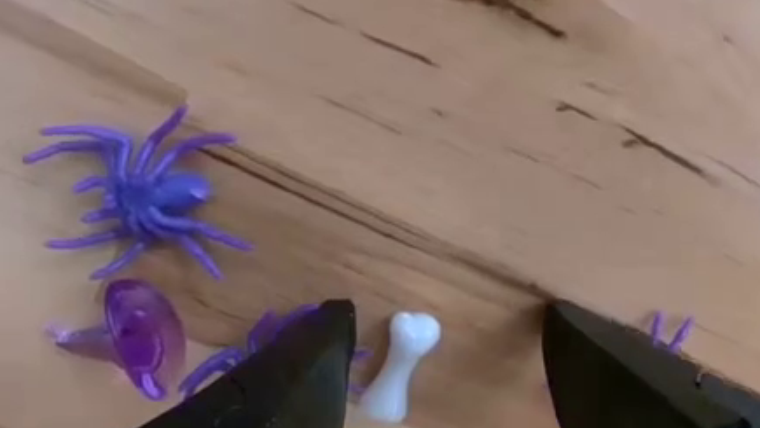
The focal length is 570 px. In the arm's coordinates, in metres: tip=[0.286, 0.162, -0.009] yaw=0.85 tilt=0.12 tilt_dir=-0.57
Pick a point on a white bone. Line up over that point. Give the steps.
White bone: pixel (400, 365)
Where the gripper would land: (453, 322)
Gap right in the picture ≈ -0.011 m
Gap up in the picture ≈ -0.009 m
Picture right, in the arm's axes = (cos(yaw), sin(yaw)) = (cos(0.85), sin(0.85)) = (0.660, 0.751)
Picture up, in the arm's axes = (-sin(yaw), cos(yaw)) = (-0.751, 0.660)
Move = gap right * picture right + gap up * picture up = -0.011 * (0.660, 0.751) + (-0.009) * (-0.751, 0.660) = (-0.001, -0.014) m
New position = tip + move = (0.286, 0.162) + (-0.001, -0.014) = (0.285, 0.148) m
Length of the move = sqrt((-0.001)^2 + (-0.014)^2) = 0.014 m
Lined up to begin with (within 0.02 m)? 0.014 < 0.02, so yes
